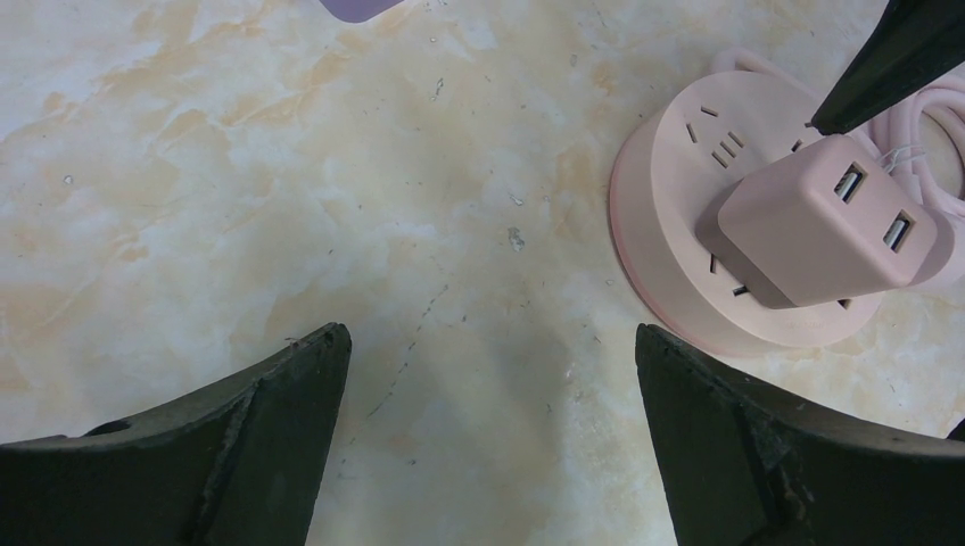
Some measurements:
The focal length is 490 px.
Is a finger opening of 4 cm wide enough for the plug?
no
Image-space vertical direction of the plug relative to the socket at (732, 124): up or down?
down
Does the plug need to be pushed right or left to be horizontally centred in the photo?
left
